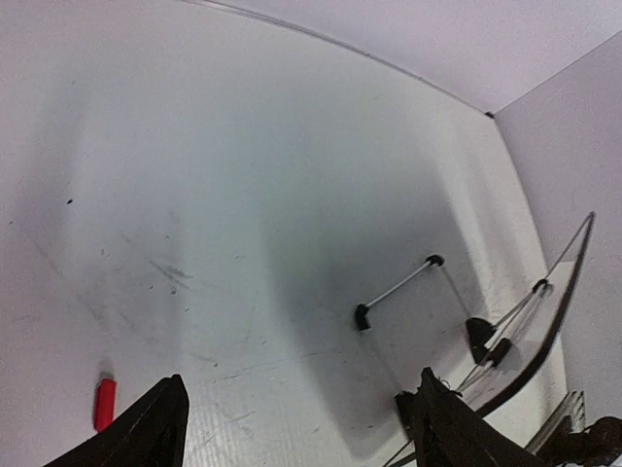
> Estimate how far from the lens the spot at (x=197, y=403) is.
215 mm
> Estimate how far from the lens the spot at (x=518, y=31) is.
483 mm
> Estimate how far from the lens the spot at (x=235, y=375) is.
238 mm
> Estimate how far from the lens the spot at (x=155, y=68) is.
297 mm
